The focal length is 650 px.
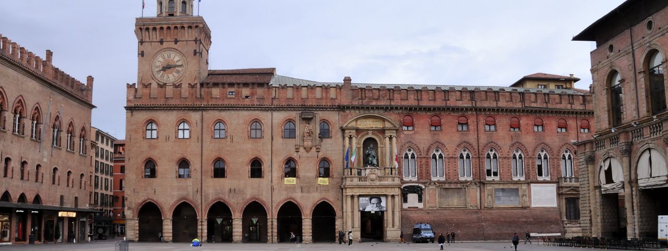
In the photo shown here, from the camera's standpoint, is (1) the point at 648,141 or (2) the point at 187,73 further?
(2) the point at 187,73

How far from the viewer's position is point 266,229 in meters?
51.5

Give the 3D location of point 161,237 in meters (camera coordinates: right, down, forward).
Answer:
(-13.37, 8.64, 50.25)

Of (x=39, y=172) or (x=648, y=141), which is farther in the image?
(x=39, y=172)

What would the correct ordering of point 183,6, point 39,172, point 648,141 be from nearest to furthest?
point 648,141 < point 39,172 < point 183,6

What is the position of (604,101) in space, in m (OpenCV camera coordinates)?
(15.30, -1.37, 36.72)

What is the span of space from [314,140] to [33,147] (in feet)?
66.6

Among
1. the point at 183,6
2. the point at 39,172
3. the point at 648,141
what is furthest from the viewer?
the point at 183,6

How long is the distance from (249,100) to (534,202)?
81.0ft

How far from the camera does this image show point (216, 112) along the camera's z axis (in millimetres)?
51250

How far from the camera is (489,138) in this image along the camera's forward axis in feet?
176

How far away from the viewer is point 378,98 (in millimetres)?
52812

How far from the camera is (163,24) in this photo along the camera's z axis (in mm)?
53062

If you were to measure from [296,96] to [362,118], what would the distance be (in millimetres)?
5634

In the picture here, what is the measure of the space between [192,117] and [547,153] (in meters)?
29.3

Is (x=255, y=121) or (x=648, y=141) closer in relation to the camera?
(x=648, y=141)

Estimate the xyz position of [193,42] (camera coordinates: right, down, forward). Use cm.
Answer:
(-1152, -682, 5309)

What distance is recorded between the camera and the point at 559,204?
53.6 metres

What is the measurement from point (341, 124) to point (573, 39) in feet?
64.8

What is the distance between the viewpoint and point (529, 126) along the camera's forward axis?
178 ft

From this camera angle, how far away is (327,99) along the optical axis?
52.3m

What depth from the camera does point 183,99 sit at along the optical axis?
5122 centimetres

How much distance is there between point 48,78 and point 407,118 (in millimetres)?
27474
